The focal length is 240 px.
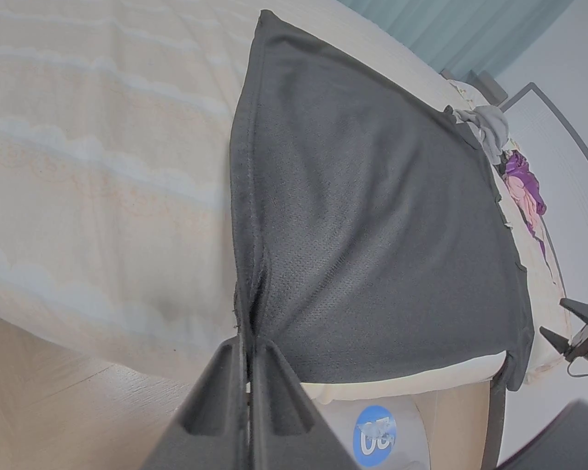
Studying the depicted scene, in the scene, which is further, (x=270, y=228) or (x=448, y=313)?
(x=448, y=313)

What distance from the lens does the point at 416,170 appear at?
259 mm

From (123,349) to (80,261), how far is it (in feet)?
0.163

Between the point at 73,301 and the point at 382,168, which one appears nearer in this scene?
the point at 73,301

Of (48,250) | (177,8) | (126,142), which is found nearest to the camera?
(48,250)

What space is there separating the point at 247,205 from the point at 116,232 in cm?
7.2

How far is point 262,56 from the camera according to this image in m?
0.215

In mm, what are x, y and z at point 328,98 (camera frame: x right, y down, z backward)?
(41, -145, -236)

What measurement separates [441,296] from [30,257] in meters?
0.294

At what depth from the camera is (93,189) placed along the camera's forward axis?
95 mm

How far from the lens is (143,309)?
9.5cm

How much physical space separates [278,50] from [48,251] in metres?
0.297

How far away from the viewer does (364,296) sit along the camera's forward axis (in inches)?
6.31

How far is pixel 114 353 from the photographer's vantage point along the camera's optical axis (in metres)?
0.096

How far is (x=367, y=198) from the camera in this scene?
194 millimetres

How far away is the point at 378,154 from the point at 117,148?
0.223 metres

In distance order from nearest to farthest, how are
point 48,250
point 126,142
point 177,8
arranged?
point 48,250, point 126,142, point 177,8

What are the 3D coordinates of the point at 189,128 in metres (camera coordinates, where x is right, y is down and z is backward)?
(-0.068, -0.072, -0.141)

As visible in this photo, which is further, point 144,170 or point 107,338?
point 144,170

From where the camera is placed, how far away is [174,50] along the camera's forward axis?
6.39 inches

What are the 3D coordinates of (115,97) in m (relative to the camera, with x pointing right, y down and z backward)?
(-0.117, -0.093, -0.117)

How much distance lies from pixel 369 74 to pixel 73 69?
38.2cm

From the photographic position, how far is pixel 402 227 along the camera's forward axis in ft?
0.675
